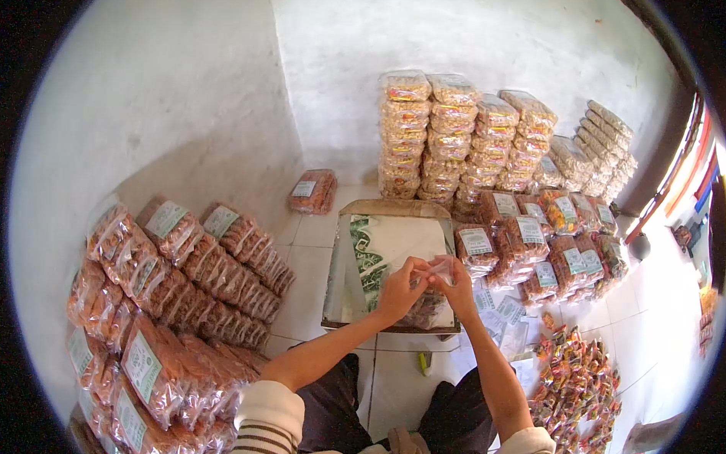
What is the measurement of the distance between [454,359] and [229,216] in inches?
32.78

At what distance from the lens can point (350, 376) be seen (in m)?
0.633

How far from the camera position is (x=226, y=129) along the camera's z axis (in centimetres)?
62.5

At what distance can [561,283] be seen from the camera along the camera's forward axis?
0.601m

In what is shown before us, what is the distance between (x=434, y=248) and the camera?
28.31 inches

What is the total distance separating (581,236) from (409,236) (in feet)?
2.453

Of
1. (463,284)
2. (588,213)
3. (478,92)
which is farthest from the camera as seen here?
(588,213)

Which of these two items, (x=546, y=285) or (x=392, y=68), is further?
(x=392, y=68)

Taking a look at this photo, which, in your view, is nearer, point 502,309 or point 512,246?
point 512,246

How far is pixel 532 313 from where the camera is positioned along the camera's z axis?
0.701 metres

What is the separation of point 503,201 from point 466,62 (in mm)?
573

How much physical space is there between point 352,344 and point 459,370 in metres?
0.510

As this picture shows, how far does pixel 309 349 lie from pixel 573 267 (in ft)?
2.826

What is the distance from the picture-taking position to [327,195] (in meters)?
1.112

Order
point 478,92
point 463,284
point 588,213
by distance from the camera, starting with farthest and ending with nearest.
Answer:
point 588,213, point 478,92, point 463,284

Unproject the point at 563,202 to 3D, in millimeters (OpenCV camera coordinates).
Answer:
(797, -108, 681)

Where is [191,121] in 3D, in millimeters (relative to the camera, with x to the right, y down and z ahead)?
(-485, -302, 483)

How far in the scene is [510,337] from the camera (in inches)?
26.24

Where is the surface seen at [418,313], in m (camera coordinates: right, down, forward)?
(0.134, 0.210, 0.536)

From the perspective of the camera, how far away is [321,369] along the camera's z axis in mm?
302

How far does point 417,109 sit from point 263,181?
0.641 m

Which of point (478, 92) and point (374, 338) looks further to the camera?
point (374, 338)

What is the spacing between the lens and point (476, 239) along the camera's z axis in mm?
715
